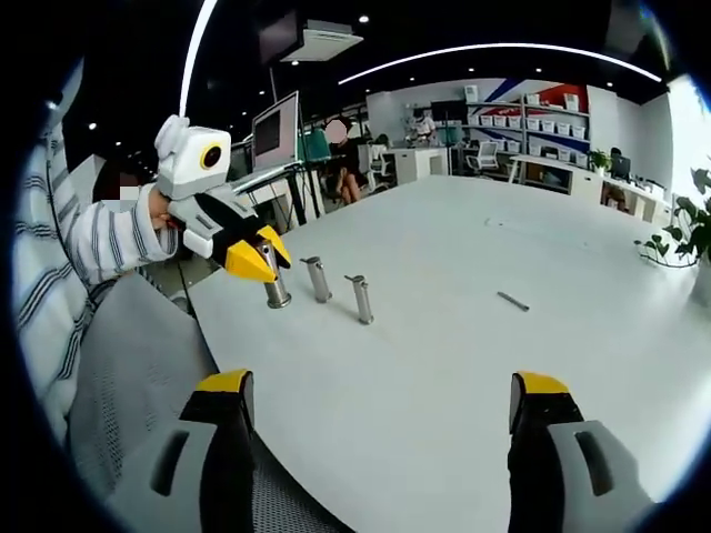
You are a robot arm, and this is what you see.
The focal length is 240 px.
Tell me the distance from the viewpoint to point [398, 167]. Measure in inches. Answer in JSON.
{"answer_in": 131.5}
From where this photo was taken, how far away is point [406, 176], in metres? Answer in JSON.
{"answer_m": 3.319}
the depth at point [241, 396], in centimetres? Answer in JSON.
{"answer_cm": 7.3}
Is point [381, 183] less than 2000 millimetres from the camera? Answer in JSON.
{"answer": false}
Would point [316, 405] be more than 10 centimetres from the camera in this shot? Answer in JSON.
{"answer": true}
